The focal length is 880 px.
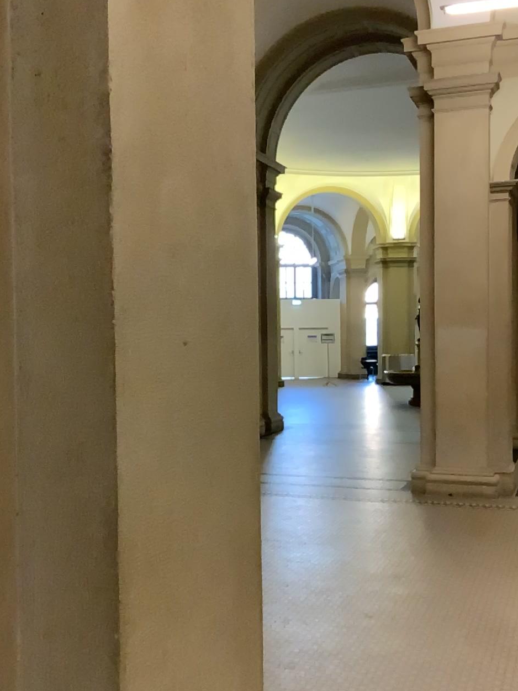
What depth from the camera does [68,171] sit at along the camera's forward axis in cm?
137

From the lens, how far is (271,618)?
495cm

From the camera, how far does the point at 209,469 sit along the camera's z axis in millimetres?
1718

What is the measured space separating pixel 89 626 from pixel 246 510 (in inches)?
22.4

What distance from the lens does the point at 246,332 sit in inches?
73.5

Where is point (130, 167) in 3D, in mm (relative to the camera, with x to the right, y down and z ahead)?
(-207, -287, 1419)

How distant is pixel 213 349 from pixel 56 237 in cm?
45

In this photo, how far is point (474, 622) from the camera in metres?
4.83

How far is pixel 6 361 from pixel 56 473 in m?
0.19

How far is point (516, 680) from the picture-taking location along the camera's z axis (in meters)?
4.11

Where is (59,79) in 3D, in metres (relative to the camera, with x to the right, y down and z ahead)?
(-0.31, -0.41, 1.37)

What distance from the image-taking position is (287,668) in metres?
4.26

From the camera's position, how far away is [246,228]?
6.10 ft

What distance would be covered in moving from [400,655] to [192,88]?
3538mm

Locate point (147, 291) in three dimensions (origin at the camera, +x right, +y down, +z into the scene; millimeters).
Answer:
(-187, -90, 1469)

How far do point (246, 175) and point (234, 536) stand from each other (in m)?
0.76

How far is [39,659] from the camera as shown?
138 cm
